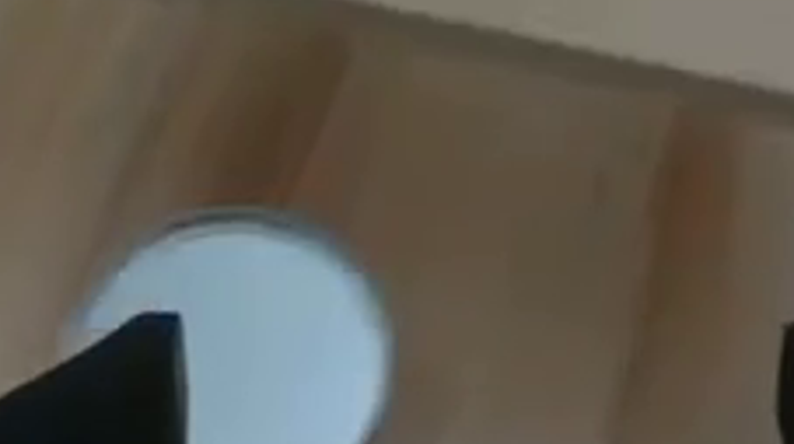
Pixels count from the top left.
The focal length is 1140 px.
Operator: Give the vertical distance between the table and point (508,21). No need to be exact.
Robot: Its height is 146 millimeters.
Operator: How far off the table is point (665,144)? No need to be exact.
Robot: It's 0 millimeters up.
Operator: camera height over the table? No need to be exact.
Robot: The camera is at 326 millimeters.
